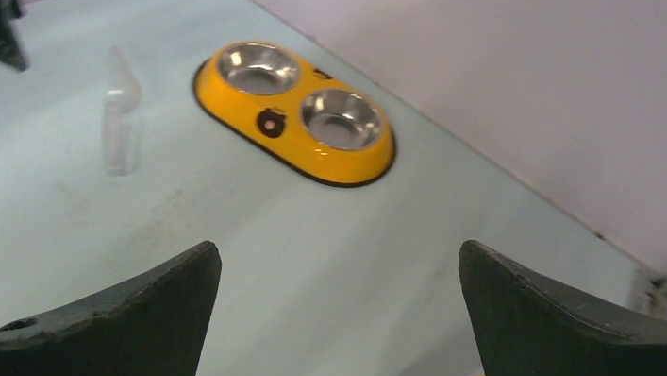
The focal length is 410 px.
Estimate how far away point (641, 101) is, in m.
0.566
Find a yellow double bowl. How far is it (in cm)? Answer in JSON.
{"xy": [298, 113], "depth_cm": 64.1}
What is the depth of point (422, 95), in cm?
77.8
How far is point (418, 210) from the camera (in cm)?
64.2
